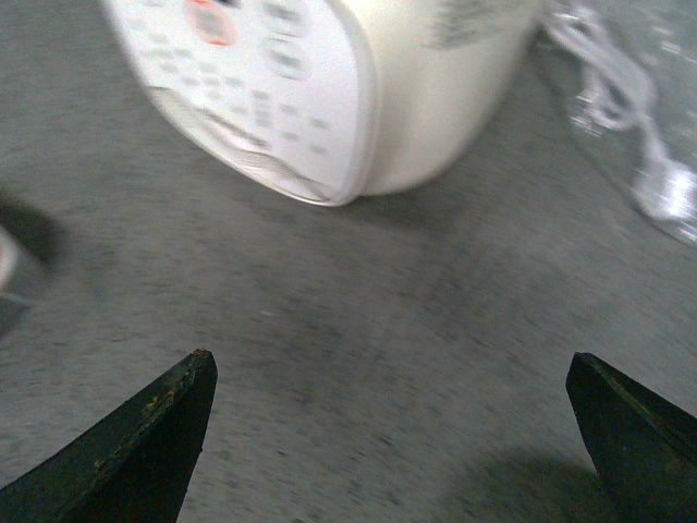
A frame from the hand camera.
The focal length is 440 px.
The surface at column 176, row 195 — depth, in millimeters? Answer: 274 mm, roughly.
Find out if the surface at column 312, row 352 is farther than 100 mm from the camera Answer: yes
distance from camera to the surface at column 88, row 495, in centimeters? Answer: I'd estimate 6.0 cm.
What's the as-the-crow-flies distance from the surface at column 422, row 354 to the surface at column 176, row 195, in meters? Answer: I get 0.180 m.
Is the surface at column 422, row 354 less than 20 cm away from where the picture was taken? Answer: no
